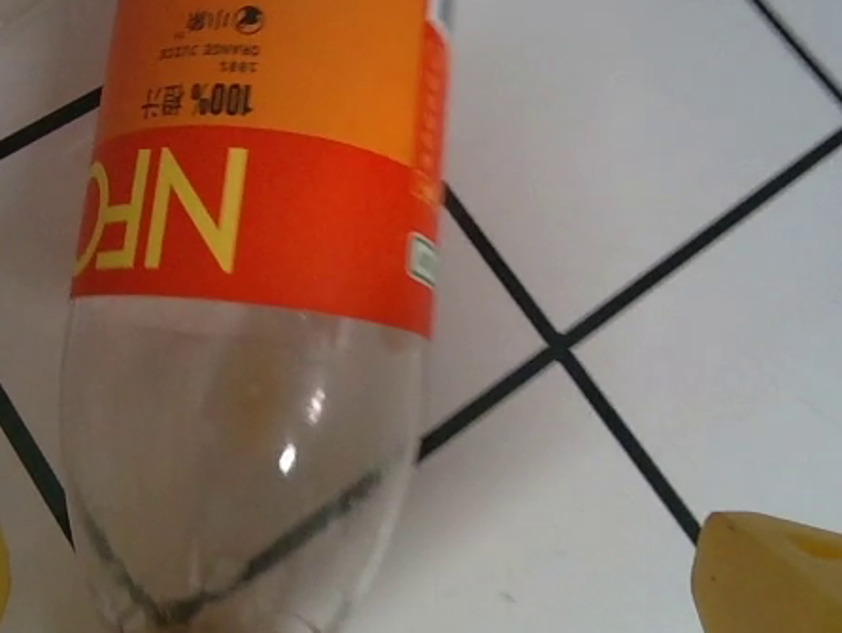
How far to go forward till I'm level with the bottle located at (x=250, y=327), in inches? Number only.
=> 0.6
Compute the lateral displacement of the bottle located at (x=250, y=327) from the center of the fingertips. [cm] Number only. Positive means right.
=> -1.3
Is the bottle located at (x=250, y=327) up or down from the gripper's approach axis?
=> up
